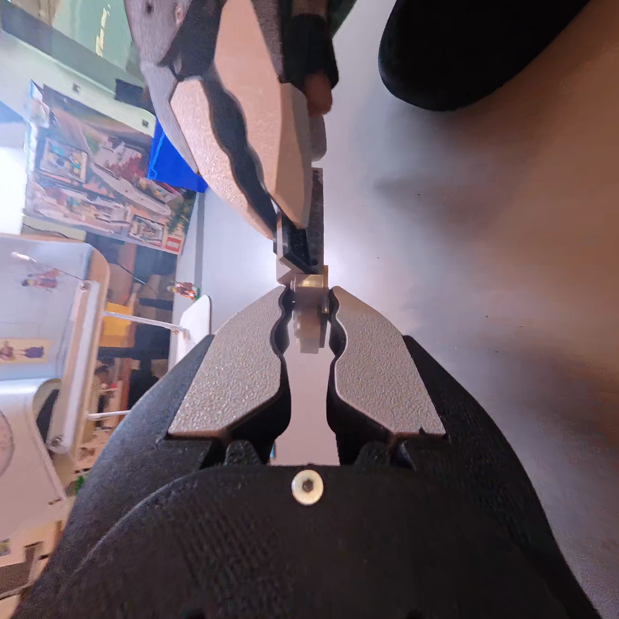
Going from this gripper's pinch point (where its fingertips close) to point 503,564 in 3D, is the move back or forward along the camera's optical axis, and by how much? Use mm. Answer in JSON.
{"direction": "back", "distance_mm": 103}

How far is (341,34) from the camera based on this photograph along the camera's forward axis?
0.266 m

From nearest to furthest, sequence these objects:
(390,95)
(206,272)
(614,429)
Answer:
(614,429) → (390,95) → (206,272)

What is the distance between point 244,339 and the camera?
92 mm

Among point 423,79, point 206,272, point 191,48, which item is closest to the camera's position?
point 191,48

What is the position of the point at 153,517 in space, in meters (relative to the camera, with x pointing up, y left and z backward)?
(-0.037, 0.027, -0.045)

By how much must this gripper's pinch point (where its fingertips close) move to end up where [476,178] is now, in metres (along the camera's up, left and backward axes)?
(0.066, -0.096, -0.003)

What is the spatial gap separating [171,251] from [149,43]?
550 mm

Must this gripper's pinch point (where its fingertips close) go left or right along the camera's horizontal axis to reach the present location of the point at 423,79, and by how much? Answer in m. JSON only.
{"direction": "right", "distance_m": 0.073}

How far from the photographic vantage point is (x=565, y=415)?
0.108 metres

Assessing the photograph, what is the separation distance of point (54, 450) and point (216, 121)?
391 mm

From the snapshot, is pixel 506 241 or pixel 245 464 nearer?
pixel 245 464

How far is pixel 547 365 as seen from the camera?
114mm

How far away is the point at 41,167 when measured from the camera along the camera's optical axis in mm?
458

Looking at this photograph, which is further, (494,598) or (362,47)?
(362,47)

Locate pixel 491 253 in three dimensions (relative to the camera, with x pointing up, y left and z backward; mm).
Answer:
(29, -96, -137)

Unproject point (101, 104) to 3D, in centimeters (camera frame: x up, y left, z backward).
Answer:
(314.0, 318.5, -398.1)

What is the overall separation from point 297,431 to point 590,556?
0.589 feet

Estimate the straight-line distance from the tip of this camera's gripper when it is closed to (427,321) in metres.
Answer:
0.075

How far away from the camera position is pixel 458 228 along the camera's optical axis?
15.1cm

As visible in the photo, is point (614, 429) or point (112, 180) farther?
point (112, 180)

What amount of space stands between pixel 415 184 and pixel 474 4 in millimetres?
93

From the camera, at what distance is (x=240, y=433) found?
6.5 centimetres

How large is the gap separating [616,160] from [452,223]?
2.52 inches

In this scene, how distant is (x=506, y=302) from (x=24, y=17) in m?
6.508

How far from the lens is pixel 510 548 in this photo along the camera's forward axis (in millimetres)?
43

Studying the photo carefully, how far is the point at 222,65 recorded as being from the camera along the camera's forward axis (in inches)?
4.49
